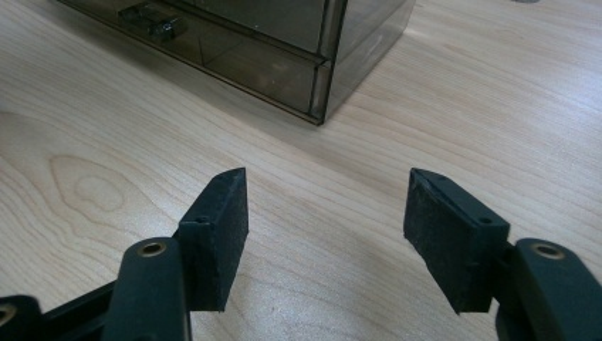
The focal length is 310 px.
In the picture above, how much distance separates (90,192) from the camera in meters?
0.13

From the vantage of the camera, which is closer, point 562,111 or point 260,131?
point 260,131

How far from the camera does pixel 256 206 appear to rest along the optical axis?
0.13 metres

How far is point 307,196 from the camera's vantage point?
13.5 cm

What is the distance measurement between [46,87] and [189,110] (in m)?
0.08

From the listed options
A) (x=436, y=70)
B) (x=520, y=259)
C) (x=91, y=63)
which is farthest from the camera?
(x=436, y=70)

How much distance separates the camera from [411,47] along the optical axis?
0.22 m

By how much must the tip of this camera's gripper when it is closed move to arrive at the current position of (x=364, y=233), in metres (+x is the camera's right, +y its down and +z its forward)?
(0.017, 0.019, 0.014)

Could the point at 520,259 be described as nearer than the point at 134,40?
Yes

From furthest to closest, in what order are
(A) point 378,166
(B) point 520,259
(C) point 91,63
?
(C) point 91,63
(A) point 378,166
(B) point 520,259

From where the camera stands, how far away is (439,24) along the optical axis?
9.82 inches

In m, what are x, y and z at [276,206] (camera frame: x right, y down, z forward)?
(-0.010, 0.015, 0.131)

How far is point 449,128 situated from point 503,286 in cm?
12.2

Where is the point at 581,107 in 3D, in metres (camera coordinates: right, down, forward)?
(0.177, -0.040, 0.193)

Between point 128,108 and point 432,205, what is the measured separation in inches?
6.04

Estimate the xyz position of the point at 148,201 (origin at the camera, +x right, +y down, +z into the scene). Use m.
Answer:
(-0.063, 0.013, 0.128)

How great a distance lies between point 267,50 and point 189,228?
10.8 centimetres

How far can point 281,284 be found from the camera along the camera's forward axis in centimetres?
11.1

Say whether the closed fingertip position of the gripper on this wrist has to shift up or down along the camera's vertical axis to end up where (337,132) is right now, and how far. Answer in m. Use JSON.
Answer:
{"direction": "up", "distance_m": 0.026}

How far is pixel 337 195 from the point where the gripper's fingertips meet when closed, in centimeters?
2.6

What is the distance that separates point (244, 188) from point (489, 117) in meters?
0.16

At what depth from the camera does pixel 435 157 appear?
0.513ft

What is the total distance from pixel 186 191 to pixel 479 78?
19.6 centimetres

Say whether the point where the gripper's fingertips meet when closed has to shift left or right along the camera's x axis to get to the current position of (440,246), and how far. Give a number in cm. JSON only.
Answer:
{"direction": "right", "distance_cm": 2.7}

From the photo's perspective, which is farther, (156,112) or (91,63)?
(91,63)

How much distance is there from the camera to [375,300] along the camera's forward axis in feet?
0.36

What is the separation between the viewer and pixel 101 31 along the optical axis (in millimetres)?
203
